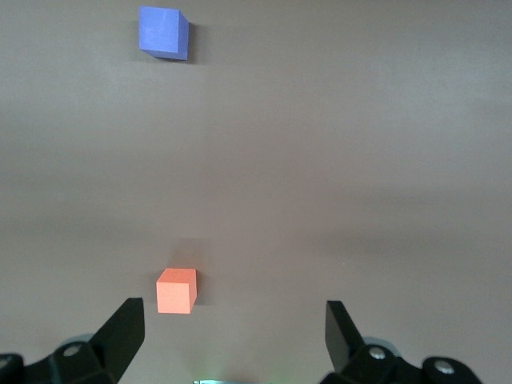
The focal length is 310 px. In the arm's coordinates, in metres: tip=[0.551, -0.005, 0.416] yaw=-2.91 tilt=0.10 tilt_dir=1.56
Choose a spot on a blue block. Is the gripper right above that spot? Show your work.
Blue block: at (162, 26)
Spot straight below the gripper: (255, 177)
Gap right in the picture: about -0.132 m
Gap up in the picture: about 0.243 m
Picture right, in the arm's axes = (cos(yaw), sin(yaw)) = (cos(-2.91), sin(-2.91)) = (-0.973, -0.230)
Picture up, in the arm's axes = (-sin(yaw), cos(yaw)) = (0.230, -0.973)
Move = gap right * picture right + gap up * picture up = -0.132 * (-0.973, -0.230) + 0.243 * (0.230, -0.973) = (0.184, -0.206) m
Target = tip + move = (0.551, -0.005) + (0.184, -0.206) = (0.735, -0.211) m
Distance to move = sqrt(0.184^2 + (-0.206)^2) = 0.276 m
Lined up (within 0.02 m)? 0.276 >= 0.02, so no
